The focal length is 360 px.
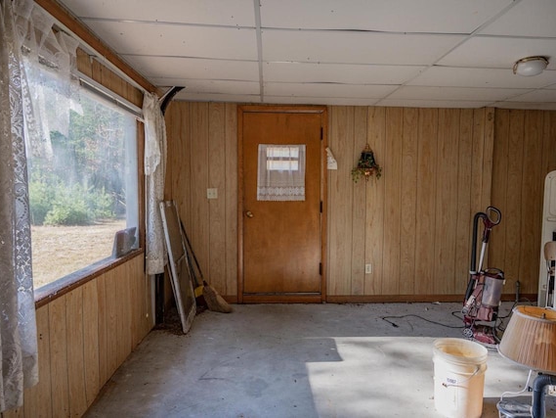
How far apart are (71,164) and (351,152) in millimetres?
2892

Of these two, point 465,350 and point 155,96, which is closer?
point 465,350

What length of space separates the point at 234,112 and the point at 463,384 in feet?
10.8

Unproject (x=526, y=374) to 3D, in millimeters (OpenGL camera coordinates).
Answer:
(1847, -1229, -2611)

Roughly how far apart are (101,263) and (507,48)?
3.08 m

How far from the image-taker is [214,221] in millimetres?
4117

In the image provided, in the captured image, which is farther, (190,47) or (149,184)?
(149,184)

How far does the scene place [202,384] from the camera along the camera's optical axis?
247 cm

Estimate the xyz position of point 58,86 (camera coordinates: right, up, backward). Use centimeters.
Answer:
(-106, 59, -177)

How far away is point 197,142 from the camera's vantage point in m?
4.06

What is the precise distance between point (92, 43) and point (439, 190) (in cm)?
368

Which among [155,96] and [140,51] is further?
[155,96]

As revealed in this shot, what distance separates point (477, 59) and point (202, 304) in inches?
137

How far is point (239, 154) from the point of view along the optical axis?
4.08 meters

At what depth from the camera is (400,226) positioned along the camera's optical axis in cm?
418

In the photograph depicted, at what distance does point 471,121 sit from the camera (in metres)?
4.14

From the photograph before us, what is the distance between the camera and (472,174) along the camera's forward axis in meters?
4.16

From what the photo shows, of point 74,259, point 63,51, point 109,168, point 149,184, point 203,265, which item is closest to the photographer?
point 63,51

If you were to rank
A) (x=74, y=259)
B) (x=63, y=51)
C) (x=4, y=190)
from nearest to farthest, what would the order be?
(x=4, y=190), (x=63, y=51), (x=74, y=259)

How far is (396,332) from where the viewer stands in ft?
11.0

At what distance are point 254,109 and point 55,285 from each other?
276cm

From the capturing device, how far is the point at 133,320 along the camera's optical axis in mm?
2954

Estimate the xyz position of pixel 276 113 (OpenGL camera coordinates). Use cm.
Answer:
(-2, 109, -409)
